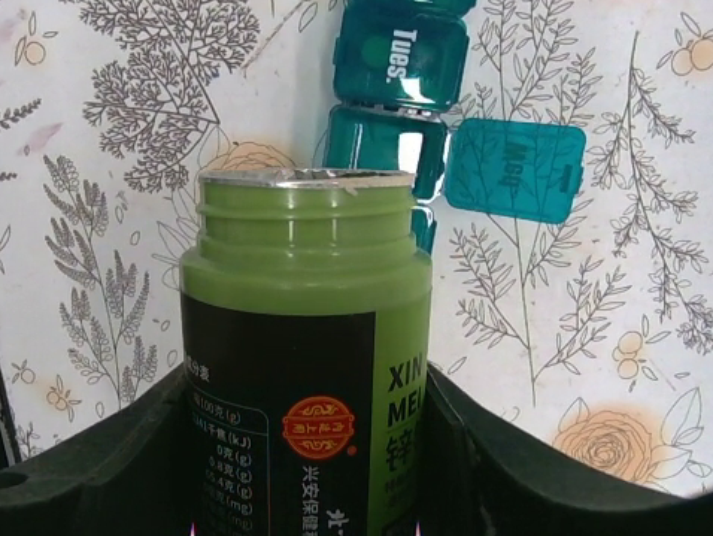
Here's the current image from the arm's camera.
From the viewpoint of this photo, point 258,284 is 92 mm away.
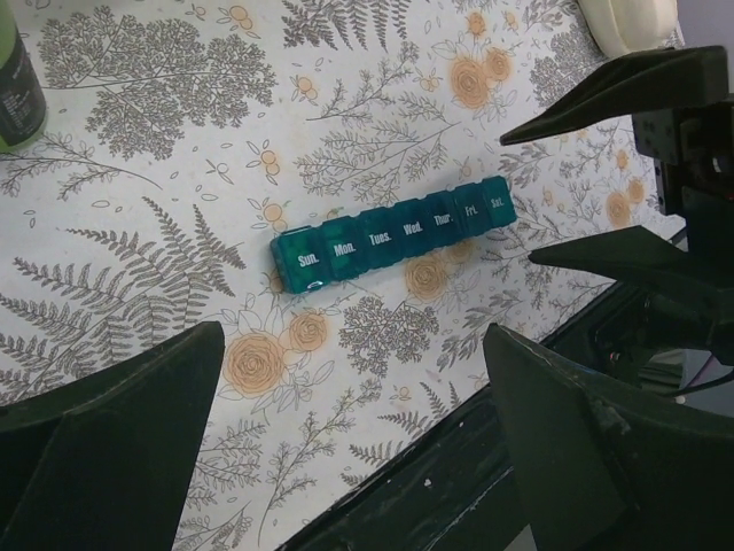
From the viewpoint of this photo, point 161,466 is 103 mm away.
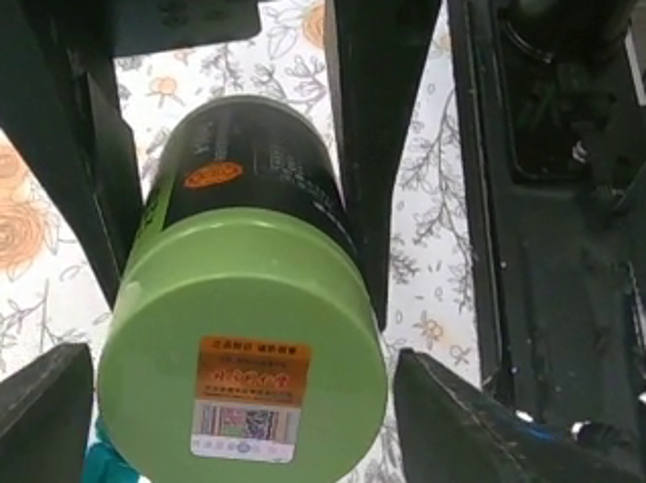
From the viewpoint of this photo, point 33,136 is 150 mm away.
